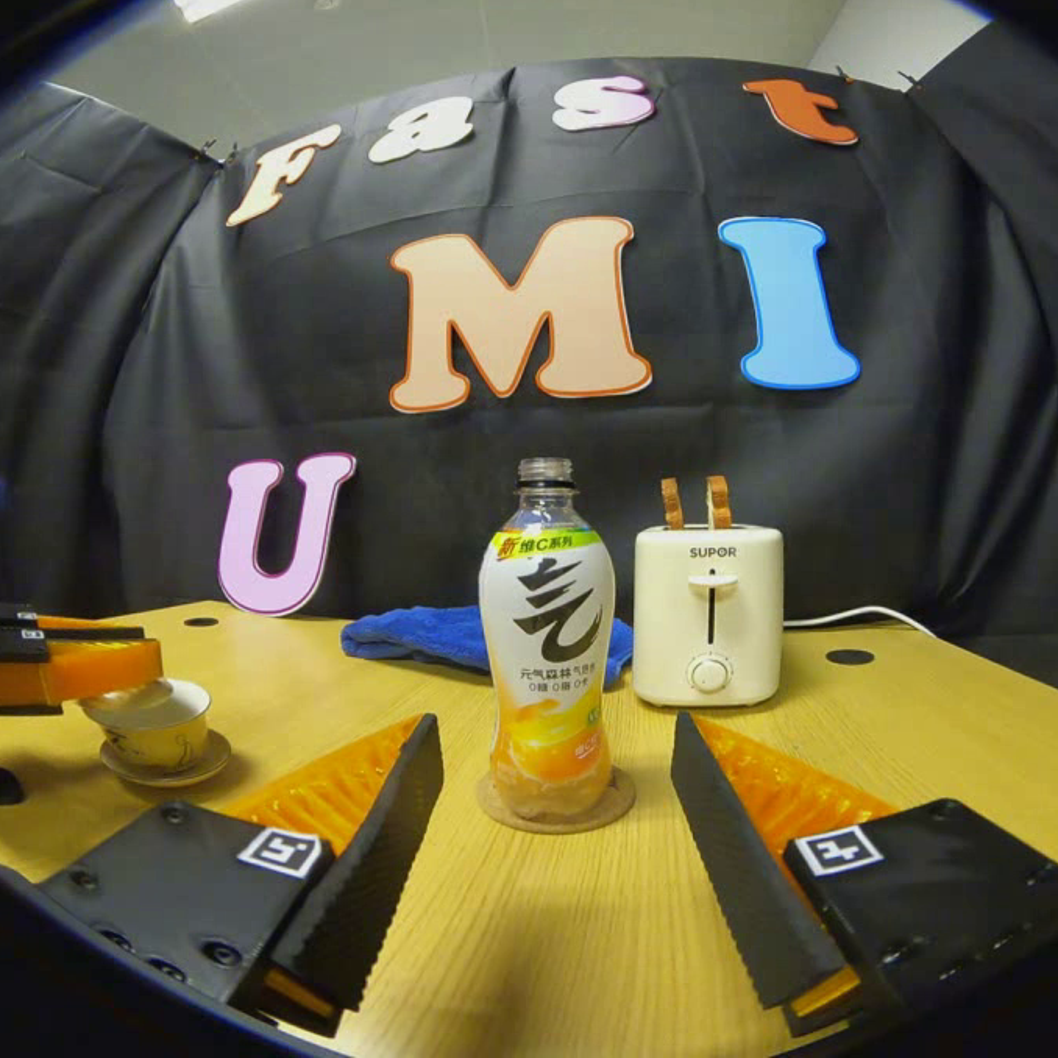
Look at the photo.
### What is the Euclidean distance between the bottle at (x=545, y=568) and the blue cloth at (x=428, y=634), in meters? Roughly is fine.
That's roughly 0.33 m.

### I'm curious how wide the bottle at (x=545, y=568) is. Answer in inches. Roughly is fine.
That'd be about 2 in.

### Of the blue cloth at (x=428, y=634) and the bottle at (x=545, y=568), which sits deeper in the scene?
Looks like the blue cloth.

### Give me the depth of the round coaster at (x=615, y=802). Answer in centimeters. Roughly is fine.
Depth: 25 cm.

